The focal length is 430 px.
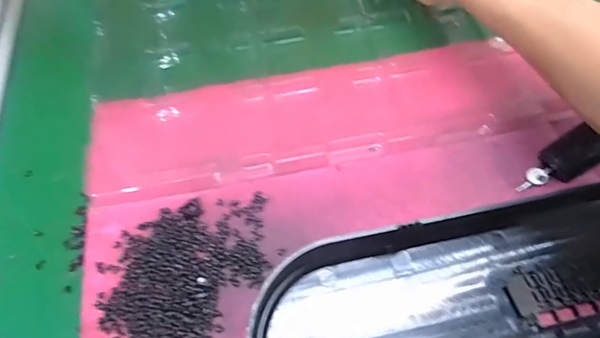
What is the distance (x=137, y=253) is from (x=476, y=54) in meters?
0.37

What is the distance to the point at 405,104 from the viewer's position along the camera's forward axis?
1.331ft

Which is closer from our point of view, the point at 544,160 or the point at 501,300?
the point at 501,300

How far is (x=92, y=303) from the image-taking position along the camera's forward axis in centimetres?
32.8

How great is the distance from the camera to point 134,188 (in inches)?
14.58

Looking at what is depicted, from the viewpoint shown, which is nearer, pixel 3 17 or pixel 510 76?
pixel 510 76

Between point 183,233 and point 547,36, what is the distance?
31.3 cm

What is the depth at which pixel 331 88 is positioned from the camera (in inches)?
16.42

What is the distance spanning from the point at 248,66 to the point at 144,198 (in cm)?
17.1

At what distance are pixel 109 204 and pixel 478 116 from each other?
0.34 meters

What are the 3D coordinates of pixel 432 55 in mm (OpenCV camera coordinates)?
(134, -115, 430)

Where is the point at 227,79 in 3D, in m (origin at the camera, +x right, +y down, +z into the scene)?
(-0.074, -0.092, 0.436)

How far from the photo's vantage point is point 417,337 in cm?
31.6

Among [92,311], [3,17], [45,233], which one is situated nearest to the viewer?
[92,311]

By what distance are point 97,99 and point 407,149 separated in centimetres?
29.4

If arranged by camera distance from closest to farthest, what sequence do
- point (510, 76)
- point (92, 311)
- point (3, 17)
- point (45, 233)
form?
point (92, 311)
point (45, 233)
point (510, 76)
point (3, 17)

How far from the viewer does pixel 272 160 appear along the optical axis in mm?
382

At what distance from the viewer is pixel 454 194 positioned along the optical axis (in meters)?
0.36

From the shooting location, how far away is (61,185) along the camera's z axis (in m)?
0.39

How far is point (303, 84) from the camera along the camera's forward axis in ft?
1.38

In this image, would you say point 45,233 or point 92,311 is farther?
point 45,233

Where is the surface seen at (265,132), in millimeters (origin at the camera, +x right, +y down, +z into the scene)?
(-32, -34, 394)

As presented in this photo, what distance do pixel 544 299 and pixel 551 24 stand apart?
0.661ft
